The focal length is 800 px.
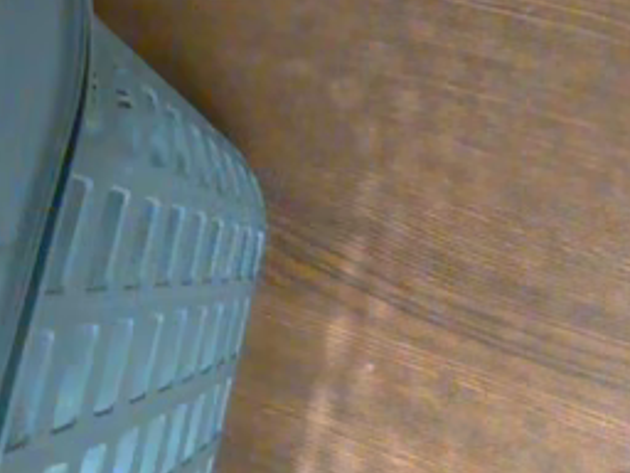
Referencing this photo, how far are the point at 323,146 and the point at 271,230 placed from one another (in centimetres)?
5.2

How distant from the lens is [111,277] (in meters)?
0.226

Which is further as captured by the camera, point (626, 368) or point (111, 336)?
point (626, 368)

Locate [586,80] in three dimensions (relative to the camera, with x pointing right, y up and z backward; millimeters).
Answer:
(136, 78, -386)

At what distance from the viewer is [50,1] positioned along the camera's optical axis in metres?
0.155

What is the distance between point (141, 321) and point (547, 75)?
24.2 centimetres

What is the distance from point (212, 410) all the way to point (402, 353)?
0.313 ft

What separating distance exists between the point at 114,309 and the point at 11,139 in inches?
3.31

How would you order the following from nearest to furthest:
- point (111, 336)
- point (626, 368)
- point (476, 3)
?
point (111, 336) < point (626, 368) < point (476, 3)

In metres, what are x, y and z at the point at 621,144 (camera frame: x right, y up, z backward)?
(0.151, 0.045, -0.380)

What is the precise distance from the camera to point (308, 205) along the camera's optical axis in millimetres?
419

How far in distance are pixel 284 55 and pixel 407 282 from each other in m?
0.138

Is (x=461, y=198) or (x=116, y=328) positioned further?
(x=461, y=198)

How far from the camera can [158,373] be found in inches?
11.36

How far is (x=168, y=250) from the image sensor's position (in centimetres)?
27.0

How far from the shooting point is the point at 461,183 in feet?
1.310

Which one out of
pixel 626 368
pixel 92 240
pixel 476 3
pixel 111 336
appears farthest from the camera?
pixel 476 3

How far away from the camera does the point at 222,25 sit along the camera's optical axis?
438 millimetres

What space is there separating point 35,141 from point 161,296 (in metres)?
0.123

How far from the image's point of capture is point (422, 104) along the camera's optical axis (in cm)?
40.7

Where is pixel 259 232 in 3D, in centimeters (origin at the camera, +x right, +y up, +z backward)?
(-2.7, 0.2, -40.7)

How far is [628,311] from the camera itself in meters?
0.375

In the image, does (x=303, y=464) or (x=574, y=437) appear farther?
(x=303, y=464)
